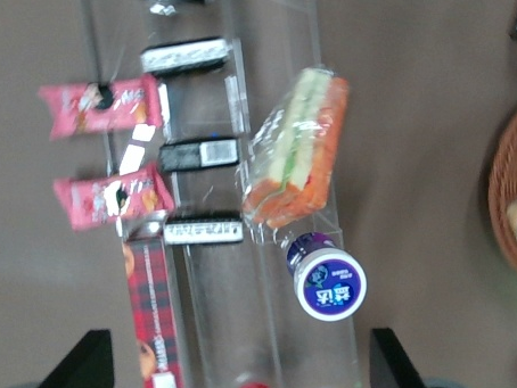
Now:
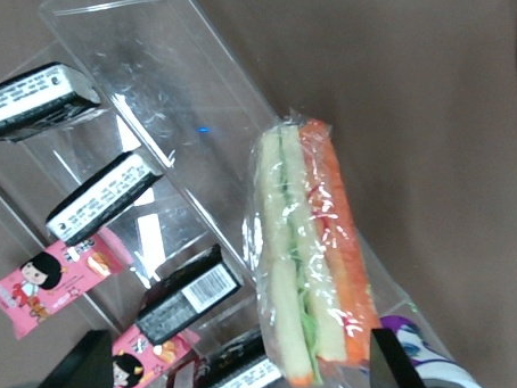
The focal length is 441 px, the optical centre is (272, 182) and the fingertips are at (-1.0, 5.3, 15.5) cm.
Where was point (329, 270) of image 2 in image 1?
[313, 149]
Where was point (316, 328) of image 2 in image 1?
[293, 167]
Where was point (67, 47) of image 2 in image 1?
out of view
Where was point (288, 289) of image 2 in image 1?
[287, 142]
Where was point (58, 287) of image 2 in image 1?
[105, 111]
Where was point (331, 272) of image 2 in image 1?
[314, 151]
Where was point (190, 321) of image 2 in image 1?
[193, 169]
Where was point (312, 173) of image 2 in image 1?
[328, 101]
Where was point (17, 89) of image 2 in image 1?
out of view
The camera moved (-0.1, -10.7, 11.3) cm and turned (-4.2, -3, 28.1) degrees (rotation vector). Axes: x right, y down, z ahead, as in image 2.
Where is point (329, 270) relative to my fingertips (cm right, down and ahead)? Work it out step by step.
In image 1: (313, 149)
Lens distortion: small
Corrected for the turn = (313, 149) rotated by (4.2, 3, -28.1) degrees = (307, 96)
Shift in y = 96 − 270 = -174 px
Pixels from centre = 96 − 182 = -86 px
Depth = (focal length × move down − pixels from centre × move ahead) / shift = (441 × (-10.7) − (-86) × 11.3) / (-174) = (-4718.7 − (-971.8)) / (-174) = -3746.9 / (-174) = 21.5 cm
Right of the camera = (x − centre x) × depth / focal length = (329 − 272) × 21.5 / 441 = 2.8 cm
Down from the camera = (y − centre y) × depth / focal length = (270 − 182) × 21.5 / 441 = 4.3 cm
Offset = (right, down, depth) − fingertips = (2.8, 4.3, 21.5) − (-1.0, 5.3, 15.5) = (3.8, -1.0, 6.0) cm
Between the fingers? no
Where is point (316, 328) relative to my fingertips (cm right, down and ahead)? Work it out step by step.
In image 1: (293, 167)
Lens distortion: small
Corrected for the turn = (293, 167) rotated by (4.2, 3, -28.1) degrees = (298, 122)
Shift in y = 122 − 328 = -206 px
Pixels from centre = 122 − 182 = -60 px
Depth = (focal length × move down − pixels from centre × move ahead) / shift = (441 × (-10.7) − (-60) × 11.3) / (-206) = (-4718.7 − (-678)) / (-206) = -4040.7 / (-206) = 19.6 cm
Right of the camera = (x − centre x) × depth / focal length = (316 − 272) × 19.6 / 441 = 2.0 cm
Down from the camera = (y − centre y) × depth / focal length = (328 − 182) × 19.6 / 441 = 6.5 cm
Offset = (right, down, depth) − fingertips = (2.0, 6.5, 19.6) − (-1.0, 5.3, 15.5) = (3.0, 1.2, 4.1) cm
Between the fingers? no
